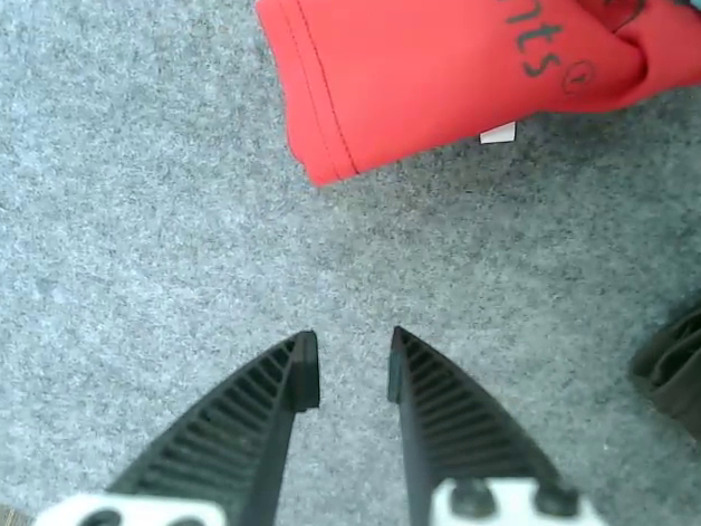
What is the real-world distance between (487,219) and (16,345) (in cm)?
23.4

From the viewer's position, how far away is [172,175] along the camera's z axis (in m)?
0.23

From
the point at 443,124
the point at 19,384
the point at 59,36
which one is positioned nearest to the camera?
the point at 443,124

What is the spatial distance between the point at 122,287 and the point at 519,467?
20.8 cm

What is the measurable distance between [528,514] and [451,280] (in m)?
0.16

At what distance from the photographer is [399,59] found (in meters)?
0.17

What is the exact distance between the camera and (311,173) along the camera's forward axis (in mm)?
168

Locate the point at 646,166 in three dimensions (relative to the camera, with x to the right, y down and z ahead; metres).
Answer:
(0.128, -0.041, 0.219)

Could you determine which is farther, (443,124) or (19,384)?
(19,384)

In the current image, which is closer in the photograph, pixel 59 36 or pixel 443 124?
pixel 443 124

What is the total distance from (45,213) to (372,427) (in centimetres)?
18.5

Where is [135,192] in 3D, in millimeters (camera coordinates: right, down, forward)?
(-98, -32, 229)

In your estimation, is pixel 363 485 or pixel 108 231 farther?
pixel 363 485

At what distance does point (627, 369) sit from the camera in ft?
0.79

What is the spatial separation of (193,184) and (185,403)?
0.11 metres

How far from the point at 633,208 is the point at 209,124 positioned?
190mm

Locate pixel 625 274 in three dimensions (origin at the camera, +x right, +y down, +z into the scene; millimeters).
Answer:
(125, 5, 230)

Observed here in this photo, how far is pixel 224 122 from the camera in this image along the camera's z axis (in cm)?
22.1

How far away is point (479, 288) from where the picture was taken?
0.767 ft

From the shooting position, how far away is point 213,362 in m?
0.25

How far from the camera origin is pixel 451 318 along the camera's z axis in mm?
237

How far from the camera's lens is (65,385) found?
0.824 ft

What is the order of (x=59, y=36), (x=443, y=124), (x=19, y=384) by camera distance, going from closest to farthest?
(x=443, y=124) → (x=59, y=36) → (x=19, y=384)
